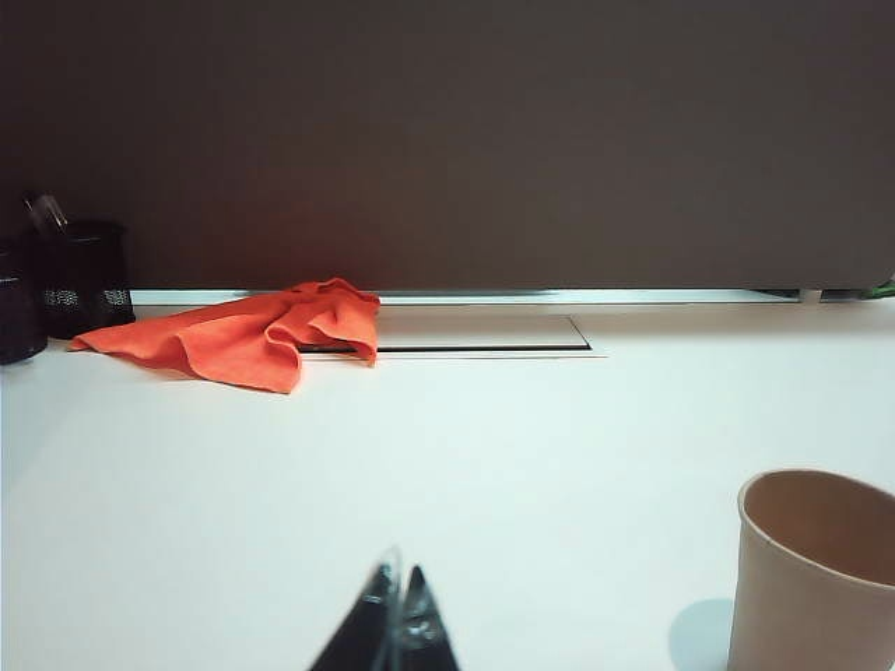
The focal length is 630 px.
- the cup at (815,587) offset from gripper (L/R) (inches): 5 right
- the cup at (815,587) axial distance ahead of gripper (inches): 4
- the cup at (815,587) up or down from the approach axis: down
